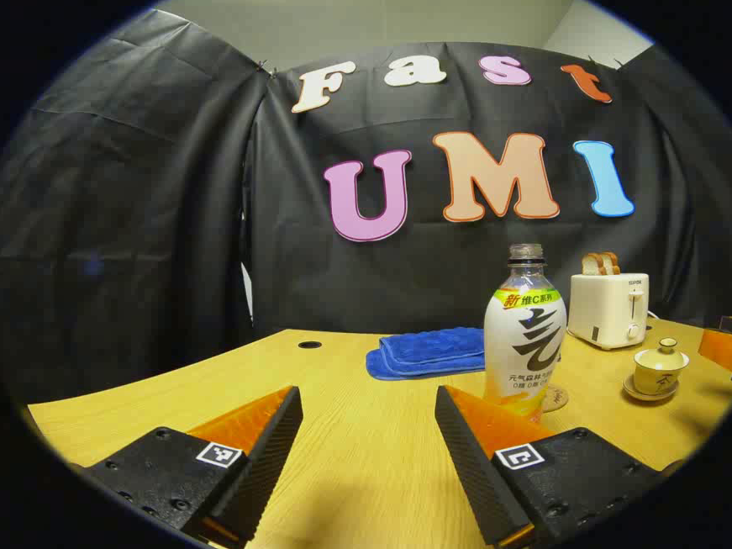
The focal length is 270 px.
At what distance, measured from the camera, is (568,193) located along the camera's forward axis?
2.054 feet

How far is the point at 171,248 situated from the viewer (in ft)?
2.158

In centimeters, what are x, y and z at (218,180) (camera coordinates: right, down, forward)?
(-50.8, -36.3, 76.8)

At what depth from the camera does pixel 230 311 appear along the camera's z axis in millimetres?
813

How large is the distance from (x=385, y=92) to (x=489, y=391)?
106.9cm

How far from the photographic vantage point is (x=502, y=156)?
0.677 meters

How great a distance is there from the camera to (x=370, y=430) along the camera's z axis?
0.262 m

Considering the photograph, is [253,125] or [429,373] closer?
[429,373]

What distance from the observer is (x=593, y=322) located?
405 millimetres

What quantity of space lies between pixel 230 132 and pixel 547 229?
1163 millimetres

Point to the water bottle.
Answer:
(525, 335)

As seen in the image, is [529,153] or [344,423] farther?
[529,153]

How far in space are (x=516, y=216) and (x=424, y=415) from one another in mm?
669

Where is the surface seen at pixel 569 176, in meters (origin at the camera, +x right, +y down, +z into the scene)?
(0.645, -0.356, 0.620)

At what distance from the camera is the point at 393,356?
1.478ft

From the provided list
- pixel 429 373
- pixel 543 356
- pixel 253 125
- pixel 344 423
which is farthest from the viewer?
pixel 253 125

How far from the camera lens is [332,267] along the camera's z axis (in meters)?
0.858

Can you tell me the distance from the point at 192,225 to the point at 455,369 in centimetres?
84.5
